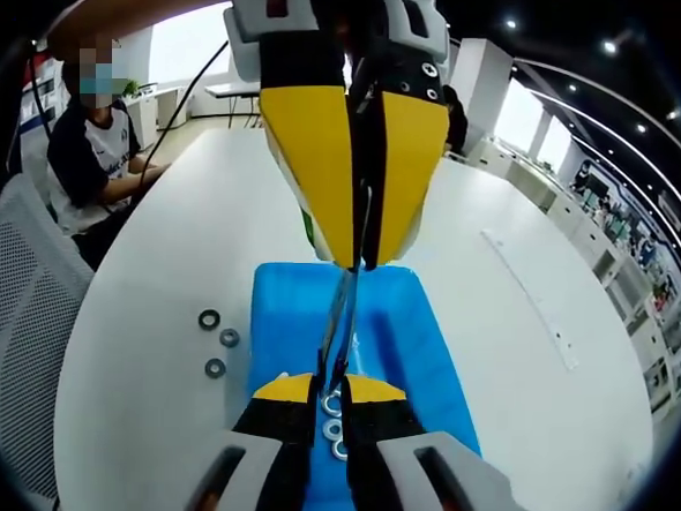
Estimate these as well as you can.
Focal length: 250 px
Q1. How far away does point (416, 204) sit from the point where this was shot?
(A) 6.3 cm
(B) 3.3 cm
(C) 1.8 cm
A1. A

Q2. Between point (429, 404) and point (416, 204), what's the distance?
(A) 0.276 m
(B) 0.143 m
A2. B

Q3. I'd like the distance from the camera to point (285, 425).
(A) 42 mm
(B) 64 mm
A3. B

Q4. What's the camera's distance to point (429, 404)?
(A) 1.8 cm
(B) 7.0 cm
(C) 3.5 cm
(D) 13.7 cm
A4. D

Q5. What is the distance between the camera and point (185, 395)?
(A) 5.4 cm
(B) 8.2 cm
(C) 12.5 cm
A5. C

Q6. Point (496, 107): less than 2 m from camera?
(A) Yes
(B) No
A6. B

